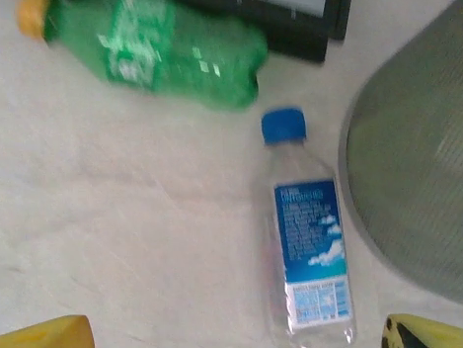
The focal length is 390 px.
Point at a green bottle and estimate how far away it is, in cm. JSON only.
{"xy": [167, 44], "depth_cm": 23.7}
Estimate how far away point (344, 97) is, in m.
0.316
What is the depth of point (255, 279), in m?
0.291
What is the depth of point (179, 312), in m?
0.281
